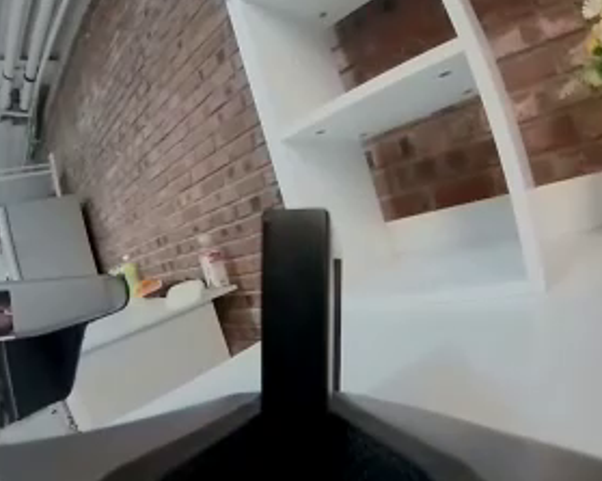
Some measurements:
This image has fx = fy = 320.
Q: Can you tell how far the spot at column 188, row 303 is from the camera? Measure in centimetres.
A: 90.9 cm
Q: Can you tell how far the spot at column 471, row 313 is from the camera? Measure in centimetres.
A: 28.4 cm
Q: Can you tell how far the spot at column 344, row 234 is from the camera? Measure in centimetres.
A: 49.6 cm
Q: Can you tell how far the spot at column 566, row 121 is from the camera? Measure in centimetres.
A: 42.5 cm
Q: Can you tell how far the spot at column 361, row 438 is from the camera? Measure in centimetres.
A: 8.1 cm
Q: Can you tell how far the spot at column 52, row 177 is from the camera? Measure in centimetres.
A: 224.5 cm
